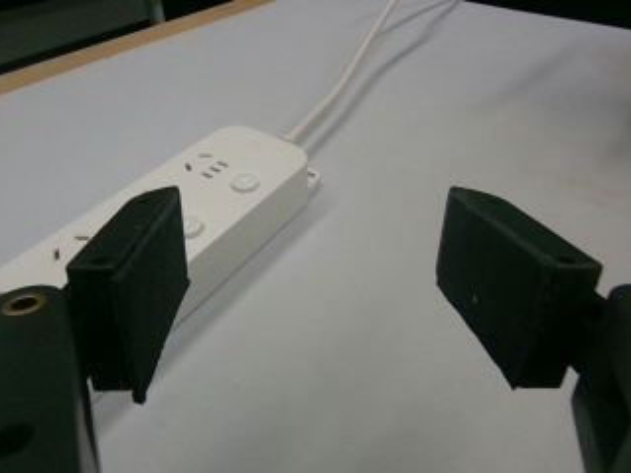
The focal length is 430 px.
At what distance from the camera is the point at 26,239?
0.776ft

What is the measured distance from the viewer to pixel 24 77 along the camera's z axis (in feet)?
1.386

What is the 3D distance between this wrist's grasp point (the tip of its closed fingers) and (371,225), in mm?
142

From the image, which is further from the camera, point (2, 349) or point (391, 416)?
point (391, 416)

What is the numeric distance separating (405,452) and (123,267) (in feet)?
0.436

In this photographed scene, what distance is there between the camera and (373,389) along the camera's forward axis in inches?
7.00

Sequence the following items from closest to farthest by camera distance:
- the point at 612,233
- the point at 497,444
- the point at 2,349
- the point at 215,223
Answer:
1. the point at 2,349
2. the point at 497,444
3. the point at 215,223
4. the point at 612,233

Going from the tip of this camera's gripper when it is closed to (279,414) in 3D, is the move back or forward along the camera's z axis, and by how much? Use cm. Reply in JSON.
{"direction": "forward", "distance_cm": 5.5}

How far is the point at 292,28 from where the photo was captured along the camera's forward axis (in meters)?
0.505

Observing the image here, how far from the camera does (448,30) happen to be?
1.627ft

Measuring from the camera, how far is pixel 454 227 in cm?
10.1

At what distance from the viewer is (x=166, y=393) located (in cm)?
17.2

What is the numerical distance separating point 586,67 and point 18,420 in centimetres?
50.2

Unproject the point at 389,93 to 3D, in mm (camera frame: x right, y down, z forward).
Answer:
(64, -125, 377)

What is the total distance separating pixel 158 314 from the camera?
0.088 meters

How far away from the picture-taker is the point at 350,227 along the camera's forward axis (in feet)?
0.820

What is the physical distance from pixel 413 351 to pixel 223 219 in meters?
0.107

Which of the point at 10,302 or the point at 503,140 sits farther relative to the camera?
the point at 503,140

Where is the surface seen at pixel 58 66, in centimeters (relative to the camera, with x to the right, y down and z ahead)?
(-28.4, -18.9, 44.6)

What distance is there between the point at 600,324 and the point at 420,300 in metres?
0.140

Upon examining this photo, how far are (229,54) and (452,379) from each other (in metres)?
0.392

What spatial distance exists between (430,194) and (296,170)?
9.0cm

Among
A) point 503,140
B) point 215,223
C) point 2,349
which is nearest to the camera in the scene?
point 2,349

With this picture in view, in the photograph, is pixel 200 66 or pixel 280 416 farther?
pixel 200 66

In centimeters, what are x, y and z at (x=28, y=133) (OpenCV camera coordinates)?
(-23.1, -8.4, 32.4)

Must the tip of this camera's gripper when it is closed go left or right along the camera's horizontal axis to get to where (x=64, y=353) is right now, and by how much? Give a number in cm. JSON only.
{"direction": "left", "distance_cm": 3.7}

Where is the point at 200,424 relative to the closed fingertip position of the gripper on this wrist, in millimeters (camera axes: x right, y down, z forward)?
(-47, 67, 51)
